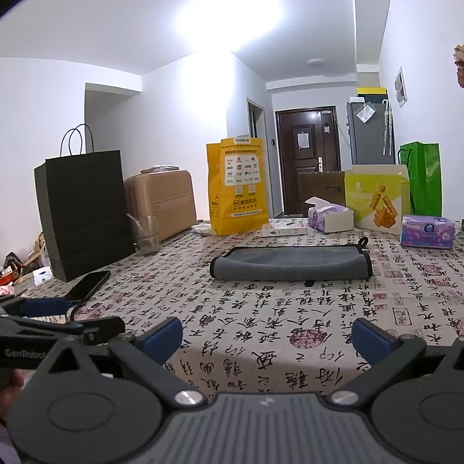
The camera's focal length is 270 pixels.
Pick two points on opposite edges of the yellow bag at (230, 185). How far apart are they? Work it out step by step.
Real span ~ 18.9 cm
Opposite edges: (208, 188), (264, 183)
Apparent span = sqrt((264 - 208)**2 + (188 - 183)**2) = 56 px
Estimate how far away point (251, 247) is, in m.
0.642
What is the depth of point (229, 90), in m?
2.951
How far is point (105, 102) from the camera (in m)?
3.198
